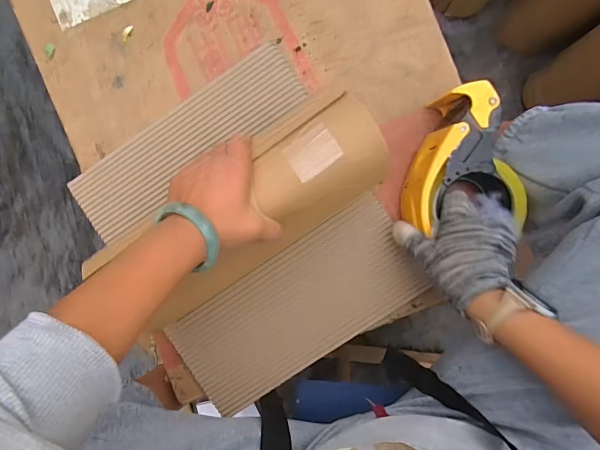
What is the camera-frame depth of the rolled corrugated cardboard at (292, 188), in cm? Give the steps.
Edge pixels: (70, 185), (328, 350)
True size parallel to the image plane ~ 31.7 cm
Size in the image = sqrt((328 - 70)**2 + (350 - 185)**2) = 306 px
Focal length ~ 410 px
Distance = focal length * true size / size in the image = 410 * 31.7 / 306 = 42.5 cm
